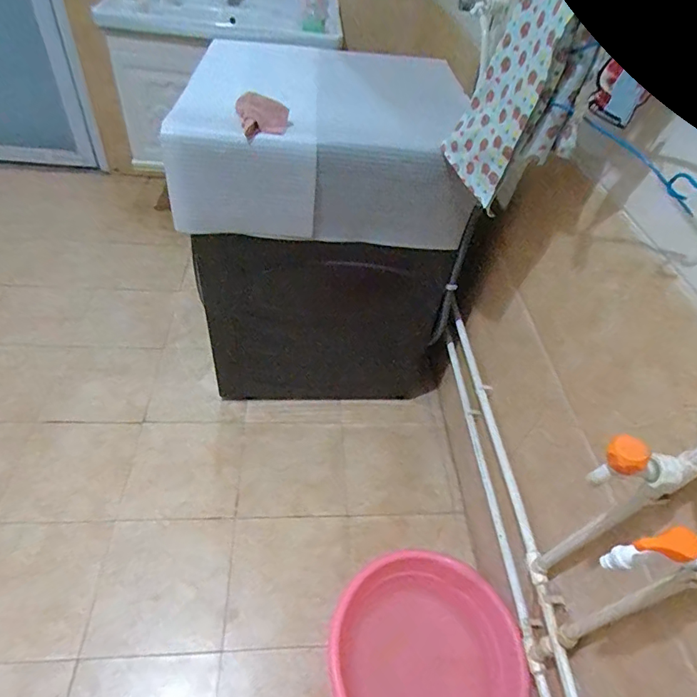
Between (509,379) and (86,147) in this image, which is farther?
(86,147)

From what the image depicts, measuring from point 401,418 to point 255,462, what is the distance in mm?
454

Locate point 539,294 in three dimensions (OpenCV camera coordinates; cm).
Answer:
(38.0, -10.8, 92.6)

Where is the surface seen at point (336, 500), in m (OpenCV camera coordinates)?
(-0.033, 0.407, 1.245)

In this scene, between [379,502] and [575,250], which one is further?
[379,502]

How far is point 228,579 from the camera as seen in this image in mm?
1093

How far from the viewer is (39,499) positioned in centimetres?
116.2

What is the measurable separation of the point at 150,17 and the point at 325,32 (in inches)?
21.56

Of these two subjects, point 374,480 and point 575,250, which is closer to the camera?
point 575,250

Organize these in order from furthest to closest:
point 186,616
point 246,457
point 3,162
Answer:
point 3,162
point 246,457
point 186,616

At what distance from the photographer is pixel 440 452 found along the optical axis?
1.36 metres

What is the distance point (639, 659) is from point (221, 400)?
1148 mm

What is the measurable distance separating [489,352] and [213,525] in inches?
32.15

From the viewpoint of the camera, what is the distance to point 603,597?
715 millimetres

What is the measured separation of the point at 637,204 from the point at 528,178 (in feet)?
1.28

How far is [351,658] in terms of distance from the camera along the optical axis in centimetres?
100.9

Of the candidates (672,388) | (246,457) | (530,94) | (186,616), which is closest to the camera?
(672,388)

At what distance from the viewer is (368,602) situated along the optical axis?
1050 millimetres

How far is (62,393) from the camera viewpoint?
139.3 centimetres

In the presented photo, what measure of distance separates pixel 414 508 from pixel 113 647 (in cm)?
75.2

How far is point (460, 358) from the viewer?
1297mm

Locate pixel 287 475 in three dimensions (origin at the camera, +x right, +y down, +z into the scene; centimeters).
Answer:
(-17.0, 35.4, 130.1)

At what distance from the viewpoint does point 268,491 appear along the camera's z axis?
49.75 inches
